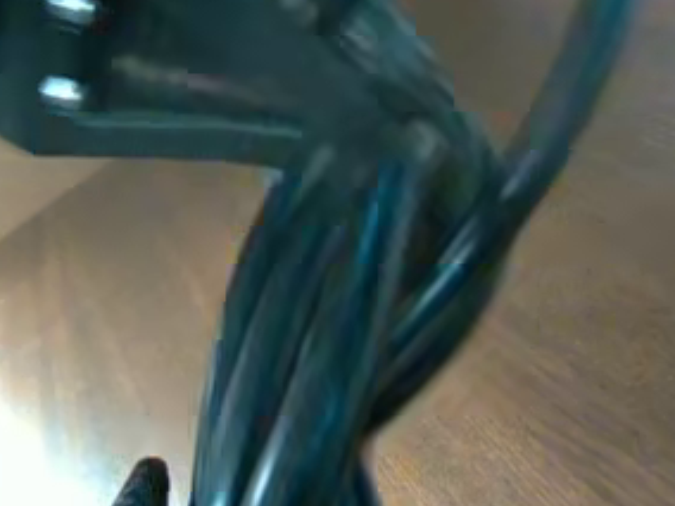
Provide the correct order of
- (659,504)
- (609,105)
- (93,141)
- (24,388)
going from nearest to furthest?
(93,141) → (659,504) → (609,105) → (24,388)

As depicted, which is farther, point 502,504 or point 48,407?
point 48,407

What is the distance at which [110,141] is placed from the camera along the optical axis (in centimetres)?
16.0

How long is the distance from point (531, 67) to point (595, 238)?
7.93 inches

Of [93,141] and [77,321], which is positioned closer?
[93,141]

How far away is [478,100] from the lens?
23.51 inches

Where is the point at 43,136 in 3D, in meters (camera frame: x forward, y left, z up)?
(0.159, 0.063, 0.025)

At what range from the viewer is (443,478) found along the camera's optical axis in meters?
0.369

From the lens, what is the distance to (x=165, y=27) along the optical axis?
13.8 cm

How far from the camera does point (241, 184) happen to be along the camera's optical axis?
67.7 cm

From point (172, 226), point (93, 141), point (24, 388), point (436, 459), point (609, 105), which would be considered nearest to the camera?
point (93, 141)

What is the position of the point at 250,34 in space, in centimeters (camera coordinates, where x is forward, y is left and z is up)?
(13.8, 1.6, 4.0)

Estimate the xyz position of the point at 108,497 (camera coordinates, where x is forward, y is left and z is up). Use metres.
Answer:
(0.452, 0.138, -0.148)

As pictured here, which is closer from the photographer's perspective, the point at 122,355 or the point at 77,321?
the point at 122,355

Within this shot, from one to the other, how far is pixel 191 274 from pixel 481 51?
0.985ft

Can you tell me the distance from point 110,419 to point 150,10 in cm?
42.3

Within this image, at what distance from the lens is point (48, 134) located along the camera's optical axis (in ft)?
0.519

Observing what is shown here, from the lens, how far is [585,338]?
0.395m

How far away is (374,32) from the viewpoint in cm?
16.5

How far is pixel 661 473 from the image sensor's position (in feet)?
1.079

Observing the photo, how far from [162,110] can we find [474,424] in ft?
0.901

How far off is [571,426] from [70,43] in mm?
292
